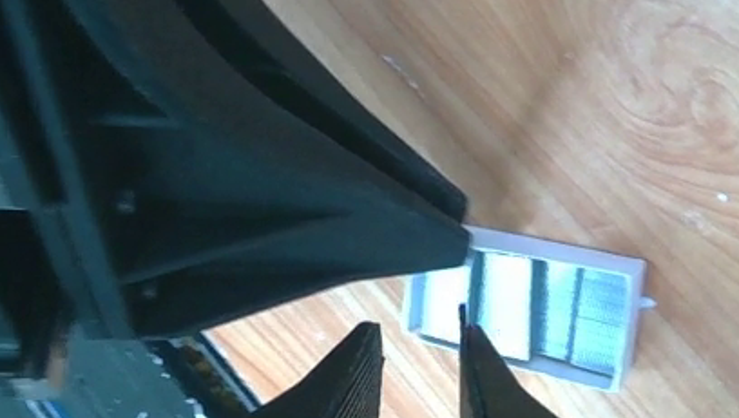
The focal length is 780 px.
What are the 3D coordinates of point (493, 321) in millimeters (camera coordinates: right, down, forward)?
(32, 29, 196)

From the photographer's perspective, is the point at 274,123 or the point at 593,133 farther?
the point at 593,133

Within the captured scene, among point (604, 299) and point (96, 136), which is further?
point (604, 299)

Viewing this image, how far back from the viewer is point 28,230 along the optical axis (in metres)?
0.15

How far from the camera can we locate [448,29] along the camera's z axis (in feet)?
0.65

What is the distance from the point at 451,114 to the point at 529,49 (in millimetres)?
27

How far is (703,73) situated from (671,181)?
0.03 m

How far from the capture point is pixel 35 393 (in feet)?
0.52

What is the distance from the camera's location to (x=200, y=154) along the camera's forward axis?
14.2cm

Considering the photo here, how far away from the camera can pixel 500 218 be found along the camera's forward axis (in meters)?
0.20

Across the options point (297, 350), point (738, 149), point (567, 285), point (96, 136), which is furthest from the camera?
point (297, 350)

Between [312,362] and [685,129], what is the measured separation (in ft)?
0.44

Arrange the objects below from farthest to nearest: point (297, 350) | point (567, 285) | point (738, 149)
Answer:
point (297, 350)
point (567, 285)
point (738, 149)

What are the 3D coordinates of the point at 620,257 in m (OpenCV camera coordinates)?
(0.060, 0.012, 0.179)

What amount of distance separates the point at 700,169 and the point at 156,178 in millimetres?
115

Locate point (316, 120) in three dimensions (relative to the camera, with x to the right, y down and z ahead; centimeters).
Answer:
(-1.1, -1.8, 16.5)

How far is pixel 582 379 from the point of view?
185mm

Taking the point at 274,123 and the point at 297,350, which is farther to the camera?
the point at 297,350

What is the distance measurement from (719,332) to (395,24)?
4.37 inches

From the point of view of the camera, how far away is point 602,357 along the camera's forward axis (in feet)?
0.60

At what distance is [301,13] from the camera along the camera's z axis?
0.22 meters

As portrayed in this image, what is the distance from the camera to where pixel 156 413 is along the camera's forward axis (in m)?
0.29

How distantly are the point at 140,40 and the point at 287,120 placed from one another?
39mm
